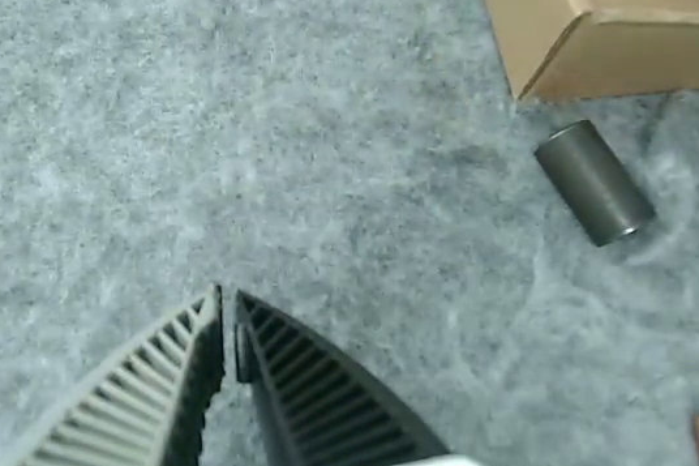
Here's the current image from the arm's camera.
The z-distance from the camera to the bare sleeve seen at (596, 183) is 6 in.
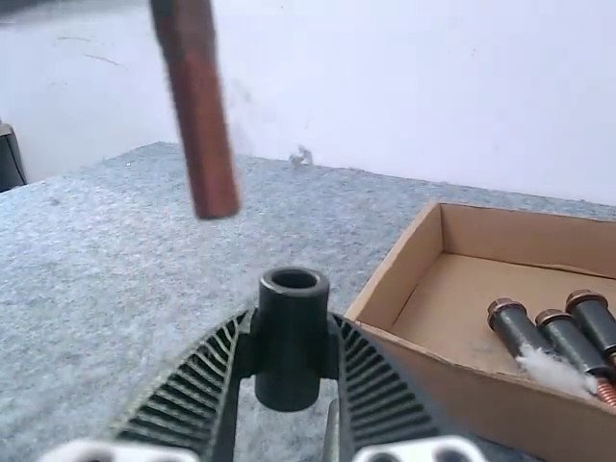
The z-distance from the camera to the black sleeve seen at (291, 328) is 4 in.
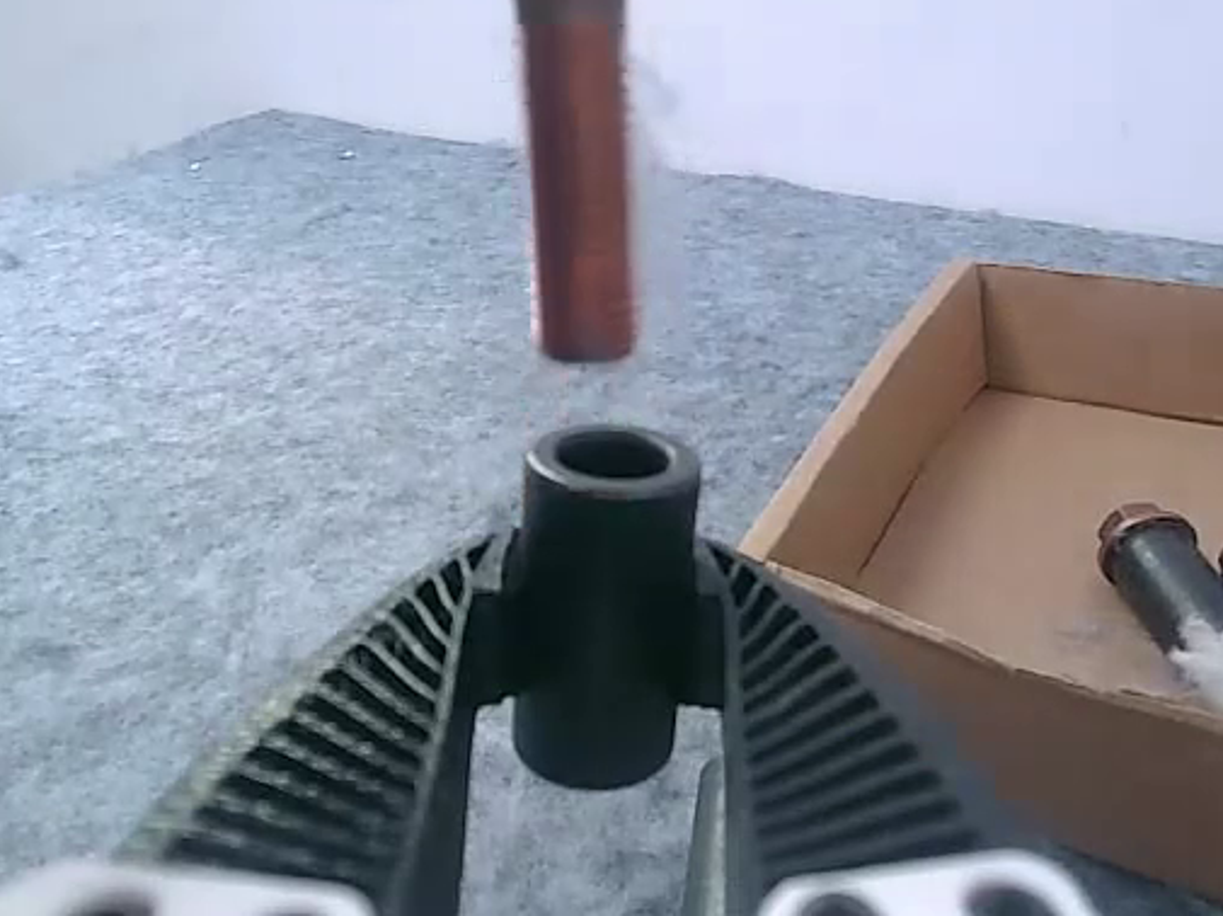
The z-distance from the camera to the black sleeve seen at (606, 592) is 4 in.
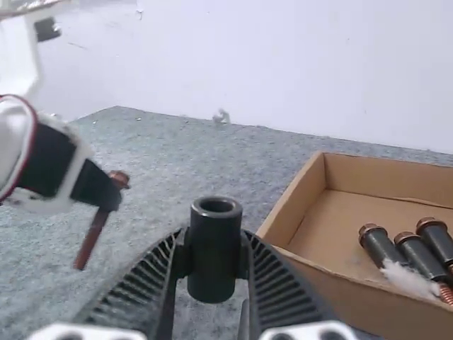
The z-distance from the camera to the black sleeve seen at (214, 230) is 4 in.
